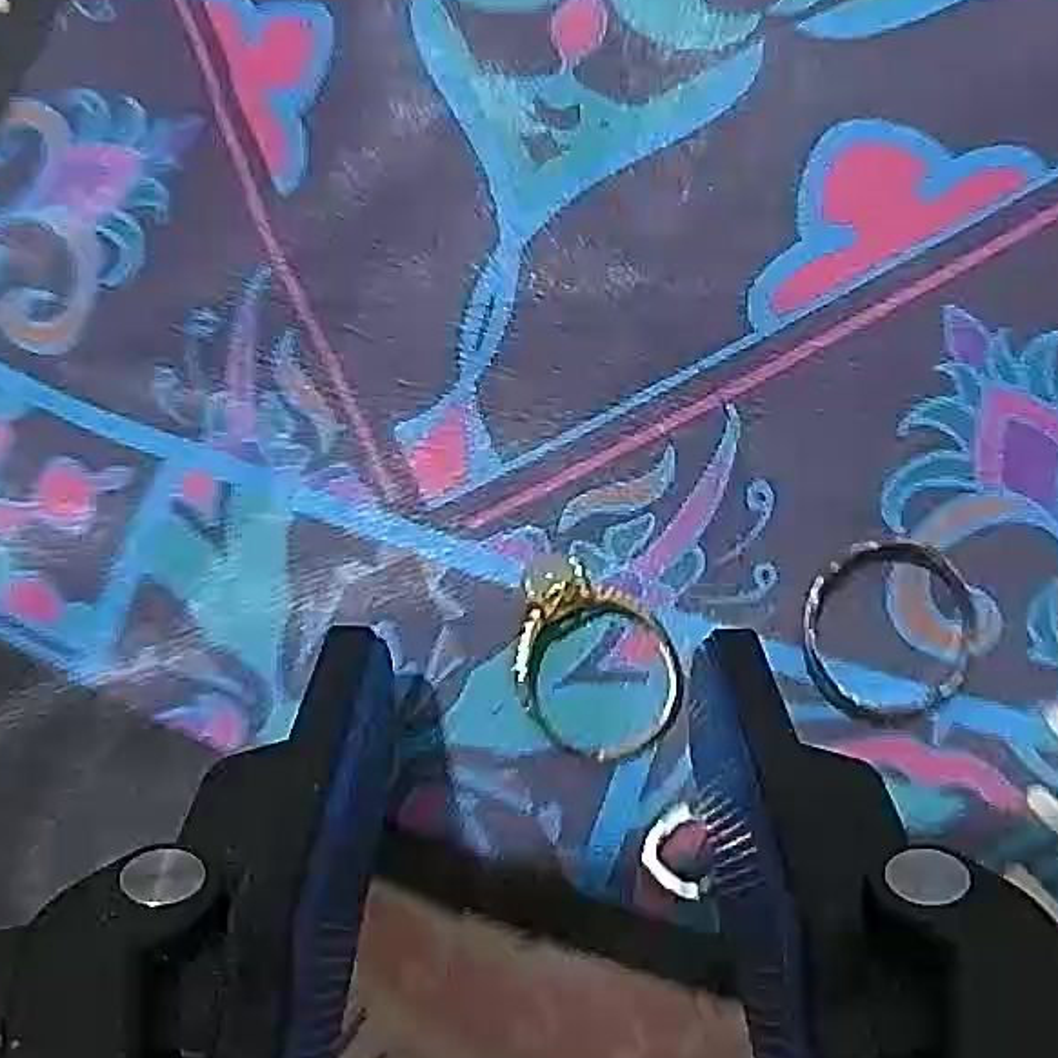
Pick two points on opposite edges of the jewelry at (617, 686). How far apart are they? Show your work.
Real span ≈ 2.1 cm
Opposite edges: (522, 624), (671, 722)
Span in the image = √((671 - 522)² + (722 - 624)²) = 178 px
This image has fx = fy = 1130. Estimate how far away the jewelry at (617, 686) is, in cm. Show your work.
Distance = focal length · real span / span in the image = 1130 · 2.1 / 178 = 13.3 cm
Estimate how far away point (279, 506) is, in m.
0.141
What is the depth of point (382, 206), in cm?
14.8
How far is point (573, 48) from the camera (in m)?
0.146
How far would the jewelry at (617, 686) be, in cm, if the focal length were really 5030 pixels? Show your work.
Distance = focal length · real span / span in the image = 5030 · 2.1 / 178 = 59.3 cm
